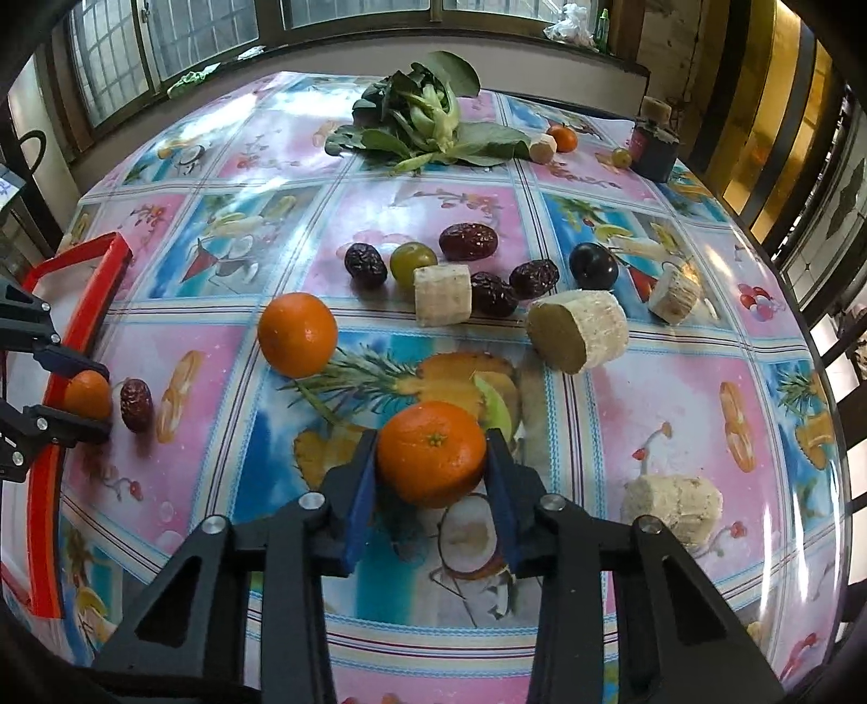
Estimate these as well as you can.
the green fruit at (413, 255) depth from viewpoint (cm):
15
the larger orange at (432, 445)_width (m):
0.03
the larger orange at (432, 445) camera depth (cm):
9
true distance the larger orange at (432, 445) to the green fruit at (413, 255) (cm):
9
